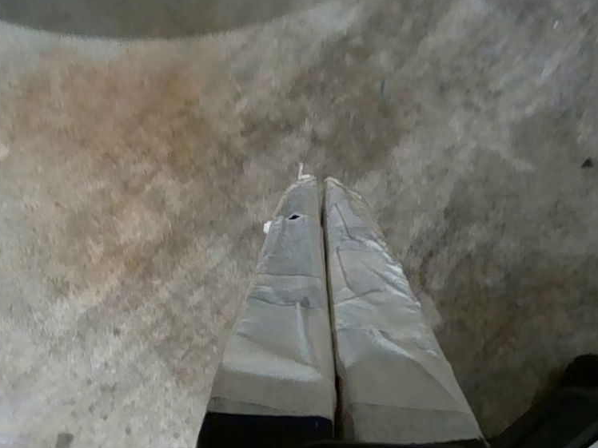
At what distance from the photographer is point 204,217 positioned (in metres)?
0.588

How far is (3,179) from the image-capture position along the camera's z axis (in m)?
0.583

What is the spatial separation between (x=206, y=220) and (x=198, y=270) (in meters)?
0.058

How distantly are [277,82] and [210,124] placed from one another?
0.092m

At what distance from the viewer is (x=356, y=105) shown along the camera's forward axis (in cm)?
60.1

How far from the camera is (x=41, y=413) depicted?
57.0 centimetres

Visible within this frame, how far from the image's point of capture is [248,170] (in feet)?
1.944

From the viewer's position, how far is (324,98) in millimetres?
600

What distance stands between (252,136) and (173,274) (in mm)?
182

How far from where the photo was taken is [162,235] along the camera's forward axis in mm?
585

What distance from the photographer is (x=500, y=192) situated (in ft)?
1.973

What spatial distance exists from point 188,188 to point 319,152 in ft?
0.513

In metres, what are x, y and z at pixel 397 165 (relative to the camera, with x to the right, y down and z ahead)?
(0.112, -0.067, 0.599)

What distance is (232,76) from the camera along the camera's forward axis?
598 millimetres

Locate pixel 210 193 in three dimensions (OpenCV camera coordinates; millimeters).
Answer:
(-102, -35, 589)

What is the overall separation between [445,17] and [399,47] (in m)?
0.065

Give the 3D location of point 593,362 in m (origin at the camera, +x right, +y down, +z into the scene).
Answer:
(0.296, 0.139, 0.536)

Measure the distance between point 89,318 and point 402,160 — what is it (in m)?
0.400
